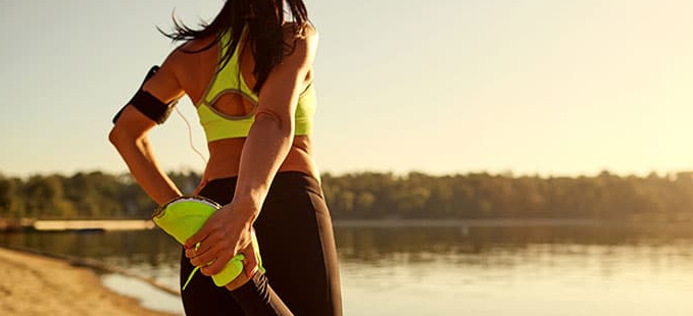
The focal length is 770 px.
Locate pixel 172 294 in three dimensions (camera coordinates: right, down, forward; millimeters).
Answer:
(-4864, 3820, 21728)

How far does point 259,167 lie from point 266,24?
0.38 metres

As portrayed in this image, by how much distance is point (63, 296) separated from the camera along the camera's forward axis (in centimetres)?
1767

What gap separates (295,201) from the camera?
1549 millimetres

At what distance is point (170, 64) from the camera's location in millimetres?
1742

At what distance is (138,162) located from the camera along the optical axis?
5.83 feet

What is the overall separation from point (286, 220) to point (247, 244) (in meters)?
0.24

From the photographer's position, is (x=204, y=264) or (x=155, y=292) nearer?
(x=204, y=264)

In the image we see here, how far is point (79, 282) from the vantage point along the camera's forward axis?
882 inches

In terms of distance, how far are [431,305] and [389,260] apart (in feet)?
69.7

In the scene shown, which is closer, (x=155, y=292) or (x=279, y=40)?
(x=279, y=40)

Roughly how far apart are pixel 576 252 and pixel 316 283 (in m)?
54.6

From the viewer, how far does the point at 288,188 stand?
5.11ft

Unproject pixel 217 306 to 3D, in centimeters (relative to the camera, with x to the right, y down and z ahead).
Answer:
(-27, 31, 163)

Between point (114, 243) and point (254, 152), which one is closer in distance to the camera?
point (254, 152)

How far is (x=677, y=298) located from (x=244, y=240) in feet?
94.7

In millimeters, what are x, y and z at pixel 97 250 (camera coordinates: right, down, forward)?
(-15671, 5813, 48830)

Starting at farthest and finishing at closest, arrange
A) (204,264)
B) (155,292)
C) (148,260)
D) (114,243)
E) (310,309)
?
(114,243)
(148,260)
(155,292)
(310,309)
(204,264)

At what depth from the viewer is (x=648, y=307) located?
24.2 metres

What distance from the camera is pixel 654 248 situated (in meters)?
58.1

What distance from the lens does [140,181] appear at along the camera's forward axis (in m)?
1.79

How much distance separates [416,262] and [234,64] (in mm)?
40784

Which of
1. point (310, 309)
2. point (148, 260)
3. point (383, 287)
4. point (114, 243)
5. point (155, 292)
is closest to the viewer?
point (310, 309)
